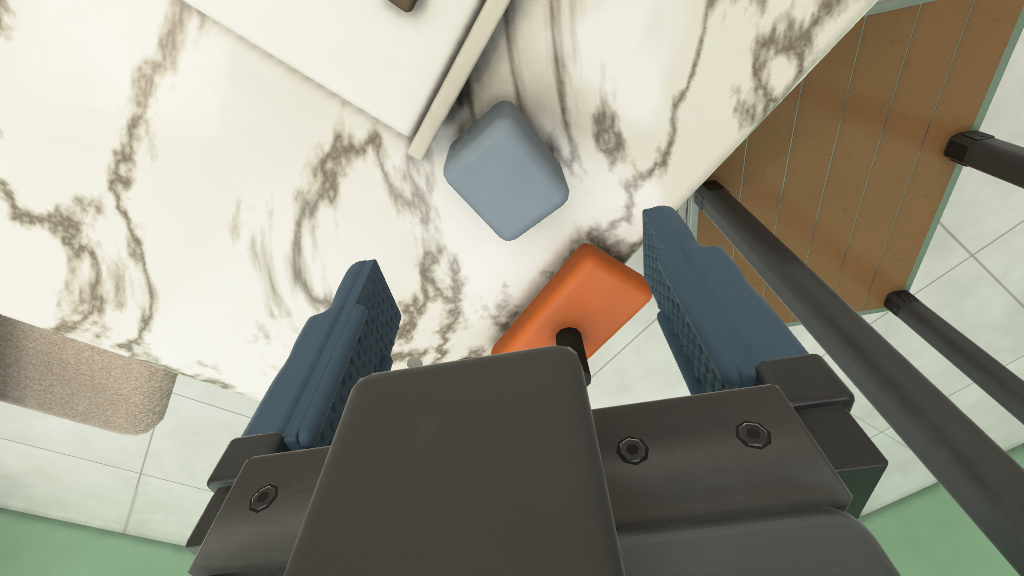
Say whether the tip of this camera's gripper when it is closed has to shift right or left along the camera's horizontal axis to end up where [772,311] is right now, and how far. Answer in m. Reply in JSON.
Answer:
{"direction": "right", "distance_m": 0.058}

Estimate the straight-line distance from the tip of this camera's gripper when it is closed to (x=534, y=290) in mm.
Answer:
178

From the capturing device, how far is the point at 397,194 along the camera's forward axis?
0.285m

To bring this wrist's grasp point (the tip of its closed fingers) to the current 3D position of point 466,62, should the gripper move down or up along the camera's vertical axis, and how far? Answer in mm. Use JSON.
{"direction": "up", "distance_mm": 110}

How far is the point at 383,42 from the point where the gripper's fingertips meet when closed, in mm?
153

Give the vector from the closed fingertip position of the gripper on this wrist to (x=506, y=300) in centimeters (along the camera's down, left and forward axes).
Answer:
(1.8, 0.5, 18.2)

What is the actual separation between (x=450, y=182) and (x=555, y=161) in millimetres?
66

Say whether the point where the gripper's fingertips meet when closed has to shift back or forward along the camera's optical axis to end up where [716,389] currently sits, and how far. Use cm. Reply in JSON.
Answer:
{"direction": "back", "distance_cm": 5.9}

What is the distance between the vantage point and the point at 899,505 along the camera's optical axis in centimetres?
202.8

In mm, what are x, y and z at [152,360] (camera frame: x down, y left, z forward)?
(62, 309, 368)

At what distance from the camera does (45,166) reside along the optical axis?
0.268 meters

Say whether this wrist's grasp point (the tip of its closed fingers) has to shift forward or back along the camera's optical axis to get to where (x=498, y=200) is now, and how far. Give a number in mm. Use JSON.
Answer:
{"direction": "forward", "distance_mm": 77}

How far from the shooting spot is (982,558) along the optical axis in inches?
68.65

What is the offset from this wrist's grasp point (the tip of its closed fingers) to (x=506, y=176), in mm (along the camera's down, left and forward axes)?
(-51, 3, 69)

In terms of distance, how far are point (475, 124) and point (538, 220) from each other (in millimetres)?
66

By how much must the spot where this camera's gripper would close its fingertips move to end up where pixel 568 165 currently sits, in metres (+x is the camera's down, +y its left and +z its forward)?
(-0.071, -0.036, 0.118)

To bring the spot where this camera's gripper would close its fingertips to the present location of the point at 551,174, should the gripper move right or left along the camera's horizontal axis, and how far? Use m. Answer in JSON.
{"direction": "right", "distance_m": 0.021}

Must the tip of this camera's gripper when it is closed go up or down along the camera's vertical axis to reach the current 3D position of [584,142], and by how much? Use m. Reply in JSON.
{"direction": "up", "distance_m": 0.083}

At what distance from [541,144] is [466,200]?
5.4cm

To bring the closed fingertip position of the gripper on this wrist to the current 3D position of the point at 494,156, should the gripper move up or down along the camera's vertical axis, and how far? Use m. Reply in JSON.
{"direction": "up", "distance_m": 0.060}
